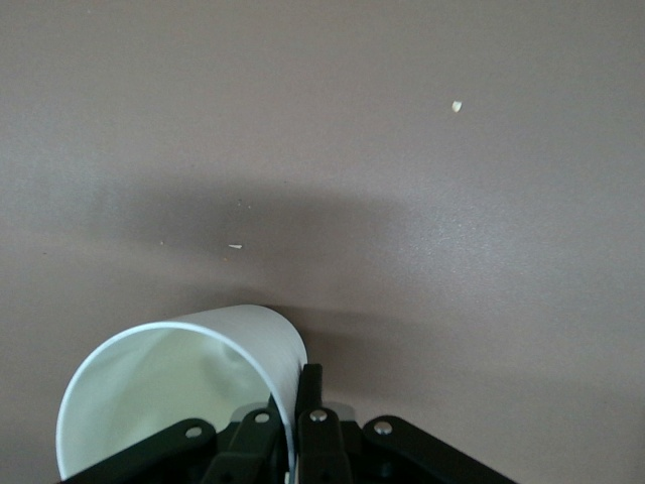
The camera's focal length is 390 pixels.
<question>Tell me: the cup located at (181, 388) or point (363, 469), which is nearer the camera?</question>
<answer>point (363, 469)</answer>
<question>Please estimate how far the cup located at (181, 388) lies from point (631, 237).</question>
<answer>0.221 m</answer>
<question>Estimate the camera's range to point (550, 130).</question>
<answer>0.184 m</answer>
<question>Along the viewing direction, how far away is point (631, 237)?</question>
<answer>0.182 m</answer>
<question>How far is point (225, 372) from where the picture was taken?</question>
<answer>0.197 m</answer>
